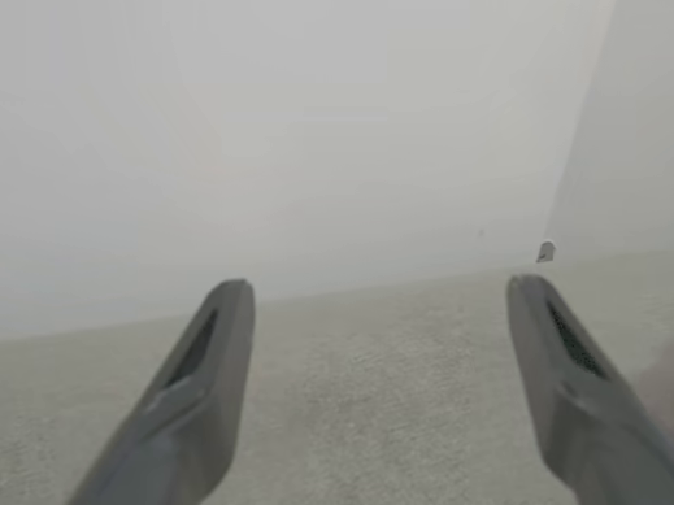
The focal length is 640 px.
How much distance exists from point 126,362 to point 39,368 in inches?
1.52

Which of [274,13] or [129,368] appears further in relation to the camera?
[274,13]

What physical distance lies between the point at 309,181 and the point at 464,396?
0.863ft

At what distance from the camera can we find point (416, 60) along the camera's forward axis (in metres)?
0.519

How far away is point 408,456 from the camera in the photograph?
0.281 m

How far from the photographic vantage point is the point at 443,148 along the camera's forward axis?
1.893 ft

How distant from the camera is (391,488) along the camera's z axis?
0.264 metres

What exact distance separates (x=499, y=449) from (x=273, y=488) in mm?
102

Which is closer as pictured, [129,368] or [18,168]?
[129,368]

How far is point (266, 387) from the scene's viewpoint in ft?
1.030

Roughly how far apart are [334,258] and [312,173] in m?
0.091

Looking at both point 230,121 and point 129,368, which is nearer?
point 129,368

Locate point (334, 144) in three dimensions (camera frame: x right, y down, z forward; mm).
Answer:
(-1, -90, 525)

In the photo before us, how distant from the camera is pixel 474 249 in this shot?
2.181 ft

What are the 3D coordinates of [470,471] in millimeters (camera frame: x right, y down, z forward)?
(57, 93, 275)

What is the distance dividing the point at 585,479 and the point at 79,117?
1.370ft

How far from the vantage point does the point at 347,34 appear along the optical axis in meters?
0.481

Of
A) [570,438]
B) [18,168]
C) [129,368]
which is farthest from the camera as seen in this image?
[18,168]

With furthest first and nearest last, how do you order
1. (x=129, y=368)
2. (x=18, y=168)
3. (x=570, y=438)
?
1. (x=18, y=168)
2. (x=129, y=368)
3. (x=570, y=438)

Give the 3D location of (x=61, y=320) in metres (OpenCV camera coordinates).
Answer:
(-0.199, 0.048, 0.485)

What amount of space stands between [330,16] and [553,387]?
43.6cm

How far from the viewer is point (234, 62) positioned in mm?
453

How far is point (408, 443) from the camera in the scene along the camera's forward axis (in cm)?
28.8
